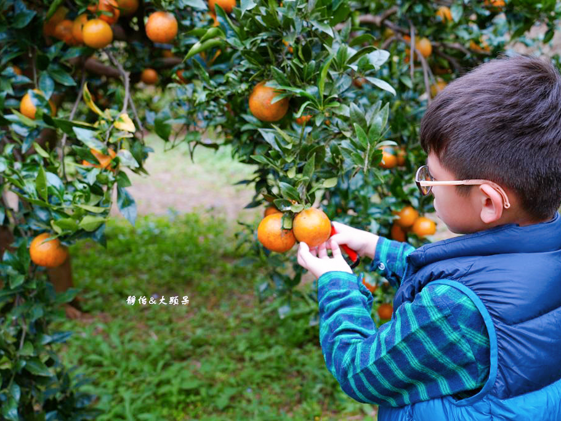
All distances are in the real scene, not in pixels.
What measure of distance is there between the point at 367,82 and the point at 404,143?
250 mm

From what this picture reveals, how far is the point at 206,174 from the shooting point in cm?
716

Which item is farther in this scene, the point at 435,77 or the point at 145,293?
the point at 145,293

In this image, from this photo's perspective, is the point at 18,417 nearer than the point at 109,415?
Yes

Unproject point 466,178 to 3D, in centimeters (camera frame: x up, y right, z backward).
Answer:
(5, 32, -87)

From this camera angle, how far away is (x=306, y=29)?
1162 millimetres

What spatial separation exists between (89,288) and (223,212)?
2.00m

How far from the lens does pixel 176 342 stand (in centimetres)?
288

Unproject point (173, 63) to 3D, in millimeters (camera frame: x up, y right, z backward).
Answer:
(600, -434, -2086)

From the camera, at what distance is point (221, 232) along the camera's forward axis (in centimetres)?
465

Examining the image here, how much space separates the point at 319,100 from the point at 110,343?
2.30m

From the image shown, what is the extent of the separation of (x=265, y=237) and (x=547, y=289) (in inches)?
21.5

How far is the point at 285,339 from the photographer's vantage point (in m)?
2.89

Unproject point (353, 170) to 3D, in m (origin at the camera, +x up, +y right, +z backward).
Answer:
(0.10, 0.18, -1.29)

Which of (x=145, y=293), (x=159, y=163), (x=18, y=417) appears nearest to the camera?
(x=18, y=417)

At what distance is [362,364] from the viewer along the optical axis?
2.86ft

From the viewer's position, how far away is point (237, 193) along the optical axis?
619cm

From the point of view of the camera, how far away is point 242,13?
114 cm

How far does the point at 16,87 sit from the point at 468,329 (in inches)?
63.7

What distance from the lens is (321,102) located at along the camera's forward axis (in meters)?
1.13

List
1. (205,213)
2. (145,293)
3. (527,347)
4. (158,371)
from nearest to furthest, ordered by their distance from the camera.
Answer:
(527,347)
(158,371)
(145,293)
(205,213)

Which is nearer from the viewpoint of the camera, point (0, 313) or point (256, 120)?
point (256, 120)

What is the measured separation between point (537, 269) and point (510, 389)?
20cm
